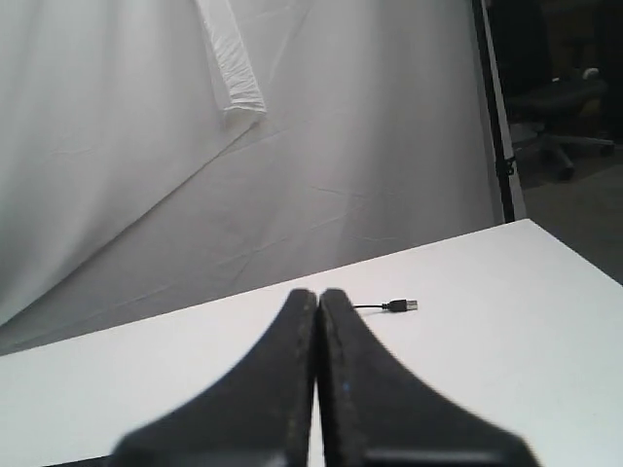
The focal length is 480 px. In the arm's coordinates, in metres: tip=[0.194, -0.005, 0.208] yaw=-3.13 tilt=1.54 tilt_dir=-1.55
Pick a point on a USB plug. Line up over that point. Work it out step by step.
USB plug: at (399, 306)
Spot straight below the gripper: below the image
Error right in the image ~ 0.041 m
Error up in the image ~ 0.347 m
Image right, in the arm's axes = (cos(yaw), sin(yaw)) = (cos(-3.13), sin(-3.13)) = (-1.000, -0.012)
Image up, in the arm's axes = (-sin(yaw), cos(yaw)) = (0.012, -1.000)
Move = error right * image right + error up * image up = 0.041 * (-1.000, -0.012) + 0.347 * (0.012, -1.000) = (-0.037, -0.347) m
New position = tip + move = (0.194, -0.005) + (-0.037, -0.347) = (0.157, -0.352) m
Length of the move = sqrt((-0.037)**2 + (-0.347)**2) = 0.349 m
Already lined up (within 0.02 m)? 0.349 >= 0.02, so no
